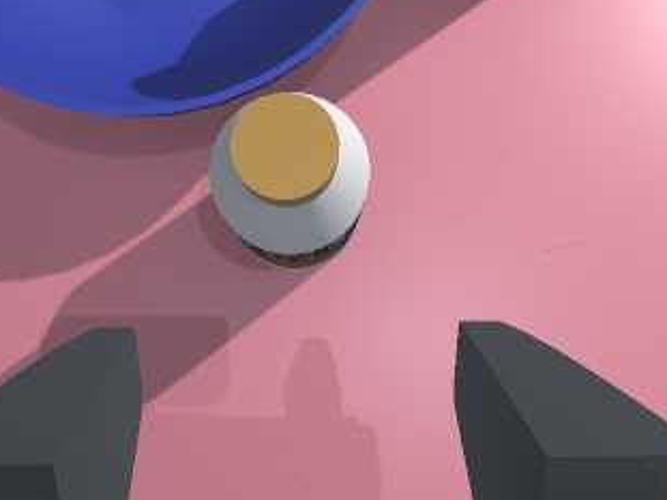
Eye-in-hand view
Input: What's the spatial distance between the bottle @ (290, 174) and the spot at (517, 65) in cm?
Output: 15.5
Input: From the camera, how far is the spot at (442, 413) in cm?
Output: 33.3
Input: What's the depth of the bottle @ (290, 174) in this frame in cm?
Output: 23.2
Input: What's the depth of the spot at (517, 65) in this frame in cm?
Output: 34.9
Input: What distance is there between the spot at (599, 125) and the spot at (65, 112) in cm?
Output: 21.6
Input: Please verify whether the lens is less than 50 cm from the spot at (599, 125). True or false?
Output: true
